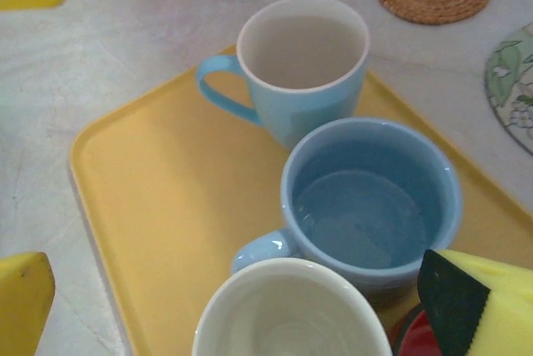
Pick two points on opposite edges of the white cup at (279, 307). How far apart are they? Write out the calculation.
Actual size ≈ 7.0 cm
Edge pixels: (206, 307), (371, 307)
Apparent size = 371 − 206 = 165 px
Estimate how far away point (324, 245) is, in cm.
26.3
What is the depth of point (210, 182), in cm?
31.1
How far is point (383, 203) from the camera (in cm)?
26.9
